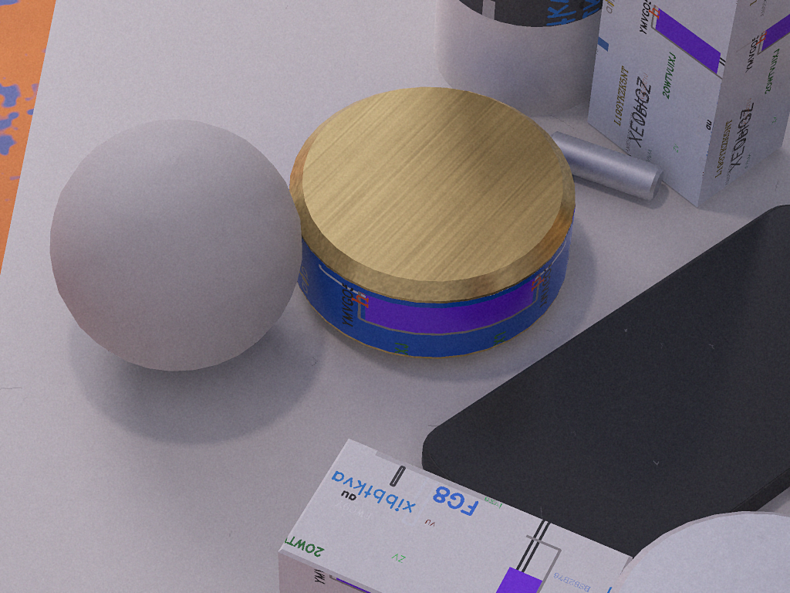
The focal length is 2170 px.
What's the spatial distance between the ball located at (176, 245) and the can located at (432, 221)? ~8.3 centimetres
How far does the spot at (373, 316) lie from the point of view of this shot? ~62.9 centimetres
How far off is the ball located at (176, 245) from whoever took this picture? ~58.7 centimetres
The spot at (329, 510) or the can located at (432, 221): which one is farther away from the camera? the can located at (432, 221)
